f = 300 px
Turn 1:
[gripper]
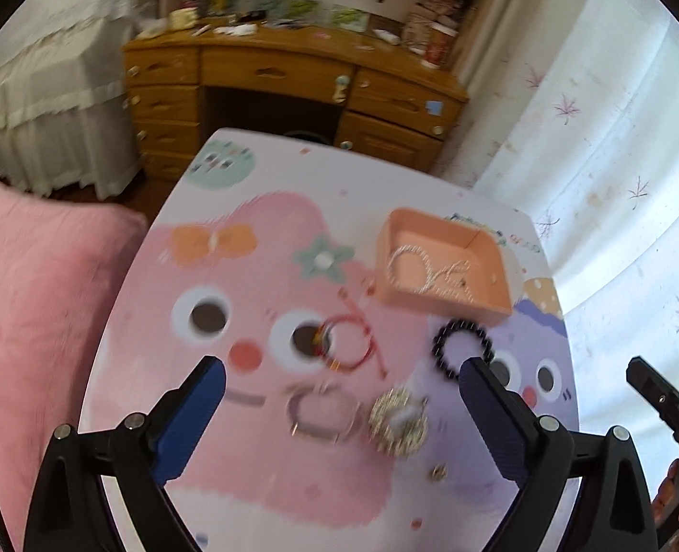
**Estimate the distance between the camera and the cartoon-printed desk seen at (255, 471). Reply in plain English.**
Maybe 0.221 meters.

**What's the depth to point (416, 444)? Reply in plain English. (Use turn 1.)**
I'd estimate 0.261 meters.

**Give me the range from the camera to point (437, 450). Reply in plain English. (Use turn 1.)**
The depth is 0.264 meters.

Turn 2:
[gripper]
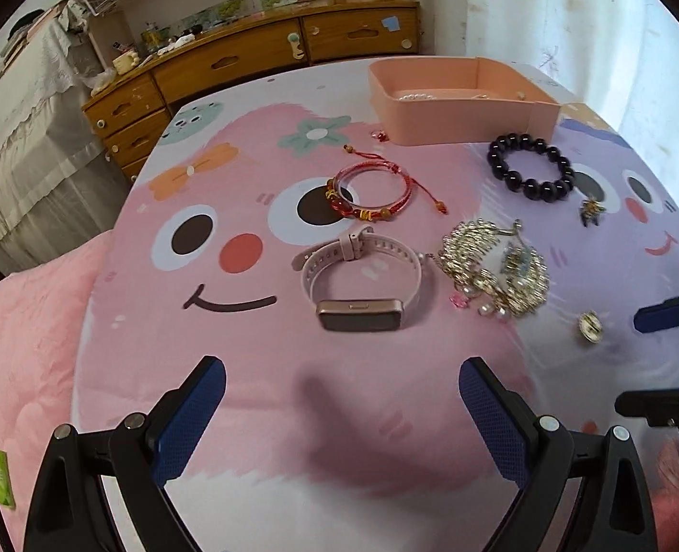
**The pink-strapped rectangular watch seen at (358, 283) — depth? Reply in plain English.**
0.173 meters from the camera.

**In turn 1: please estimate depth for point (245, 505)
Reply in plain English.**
0.200 meters from the camera.

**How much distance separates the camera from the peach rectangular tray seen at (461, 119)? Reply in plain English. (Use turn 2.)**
It's about 0.212 meters away.

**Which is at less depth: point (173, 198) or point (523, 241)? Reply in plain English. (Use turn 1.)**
Should be point (173, 198).

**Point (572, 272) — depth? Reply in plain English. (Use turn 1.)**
Close to 0.409 meters.

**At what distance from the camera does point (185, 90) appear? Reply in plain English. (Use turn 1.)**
Approximately 0.752 meters.

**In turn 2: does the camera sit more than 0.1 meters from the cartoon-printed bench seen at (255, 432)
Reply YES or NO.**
YES

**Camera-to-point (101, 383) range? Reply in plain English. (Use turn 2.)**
Depth: 0.157 meters.

